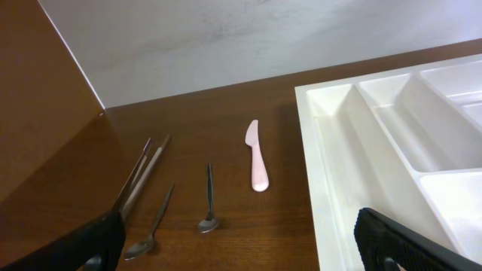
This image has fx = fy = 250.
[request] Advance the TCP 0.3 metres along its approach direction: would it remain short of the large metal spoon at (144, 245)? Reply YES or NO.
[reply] NO.
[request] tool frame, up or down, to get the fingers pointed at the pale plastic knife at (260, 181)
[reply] down
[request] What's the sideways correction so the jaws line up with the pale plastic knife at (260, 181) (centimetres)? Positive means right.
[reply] 2.4
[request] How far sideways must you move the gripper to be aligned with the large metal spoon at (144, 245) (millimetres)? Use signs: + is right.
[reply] -112
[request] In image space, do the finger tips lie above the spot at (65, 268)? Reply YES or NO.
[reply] YES.
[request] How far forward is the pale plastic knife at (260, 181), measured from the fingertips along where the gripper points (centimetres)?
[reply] 18.7
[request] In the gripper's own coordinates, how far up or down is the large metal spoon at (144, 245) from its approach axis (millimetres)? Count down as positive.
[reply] 167
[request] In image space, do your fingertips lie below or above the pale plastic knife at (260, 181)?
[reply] Below.
